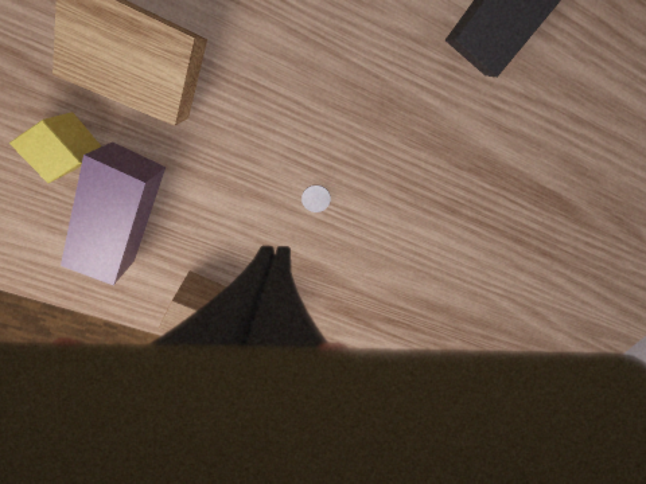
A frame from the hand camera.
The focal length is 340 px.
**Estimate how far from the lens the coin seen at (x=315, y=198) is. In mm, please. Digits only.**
298

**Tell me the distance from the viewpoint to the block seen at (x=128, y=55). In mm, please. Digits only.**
219

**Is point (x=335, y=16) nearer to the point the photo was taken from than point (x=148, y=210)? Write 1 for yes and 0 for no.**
1

